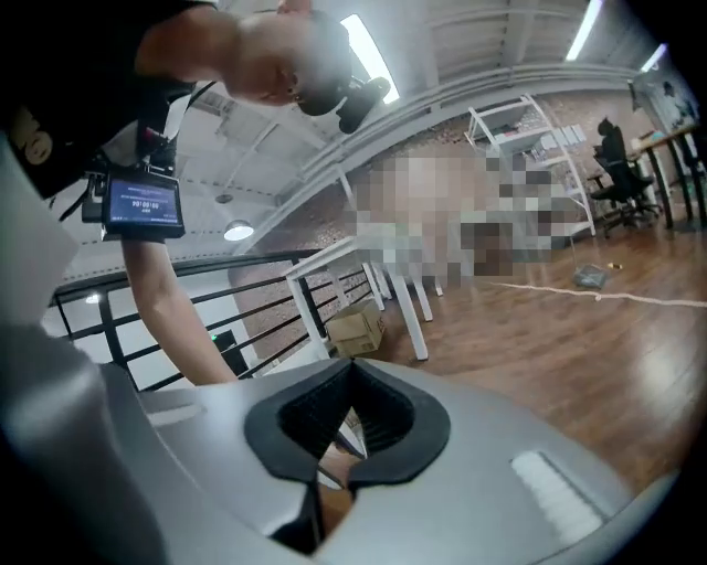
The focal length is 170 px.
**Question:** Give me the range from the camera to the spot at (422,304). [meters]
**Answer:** 1.24

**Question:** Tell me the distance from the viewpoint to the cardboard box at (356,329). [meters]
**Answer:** 1.09

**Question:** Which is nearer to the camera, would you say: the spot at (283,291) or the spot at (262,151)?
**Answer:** spot at (262,151)

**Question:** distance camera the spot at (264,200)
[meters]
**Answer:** 3.15

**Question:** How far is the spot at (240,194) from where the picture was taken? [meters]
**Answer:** 2.66

